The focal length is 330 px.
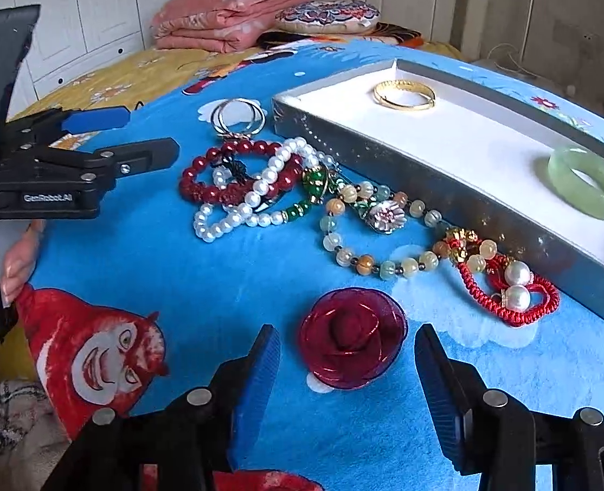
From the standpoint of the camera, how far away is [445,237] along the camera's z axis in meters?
0.159

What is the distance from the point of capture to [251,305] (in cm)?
15.6

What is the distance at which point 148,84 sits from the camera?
974 millimetres

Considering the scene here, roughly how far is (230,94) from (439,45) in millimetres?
1023

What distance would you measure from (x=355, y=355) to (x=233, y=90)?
34.0cm

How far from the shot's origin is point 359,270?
0.160 metres

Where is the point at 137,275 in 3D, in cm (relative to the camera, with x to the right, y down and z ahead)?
(-9.5, 1.7, 17.6)

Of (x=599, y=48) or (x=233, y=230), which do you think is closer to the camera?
(x=233, y=230)

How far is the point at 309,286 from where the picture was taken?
0.159 m

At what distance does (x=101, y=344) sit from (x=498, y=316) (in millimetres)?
199

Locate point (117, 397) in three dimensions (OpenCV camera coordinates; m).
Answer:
(-0.088, 0.068, 0.127)

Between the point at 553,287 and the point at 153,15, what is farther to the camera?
the point at 153,15

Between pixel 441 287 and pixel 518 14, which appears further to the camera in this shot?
pixel 518 14

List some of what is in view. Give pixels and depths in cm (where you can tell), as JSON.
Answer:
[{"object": "gold bangle", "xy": [405, 95]}, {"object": "red bead bracelet", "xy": [236, 165]}, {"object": "pale multicolour bead bracelet", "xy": [381, 240]}, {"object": "red rose brooch", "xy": [353, 347], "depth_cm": 11.2}, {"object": "red cord bracelet", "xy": [507, 289]}, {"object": "blue cartoon blanket", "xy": [290, 274], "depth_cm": 16.6}]

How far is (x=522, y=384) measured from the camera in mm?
111

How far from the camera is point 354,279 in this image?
159mm

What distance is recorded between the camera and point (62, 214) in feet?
0.425

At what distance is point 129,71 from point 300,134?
139.6 cm
